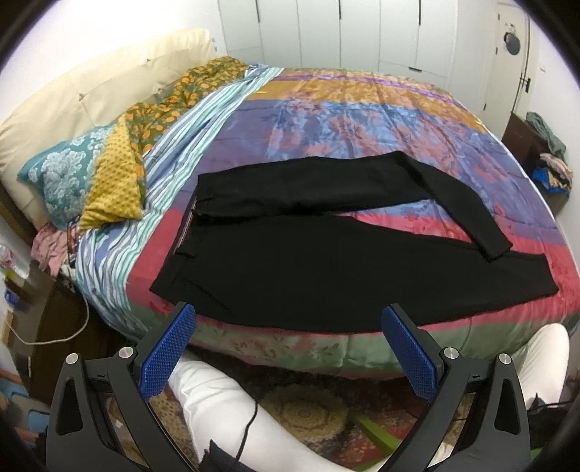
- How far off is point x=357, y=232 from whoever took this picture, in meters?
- approx. 0.397 m
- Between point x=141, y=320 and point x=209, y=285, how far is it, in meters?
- approx. 0.222 m
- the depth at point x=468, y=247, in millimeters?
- approx. 353 mm
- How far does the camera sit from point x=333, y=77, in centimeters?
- approx. 107.7 cm
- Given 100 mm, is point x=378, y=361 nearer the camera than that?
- no
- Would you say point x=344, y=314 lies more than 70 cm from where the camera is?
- no
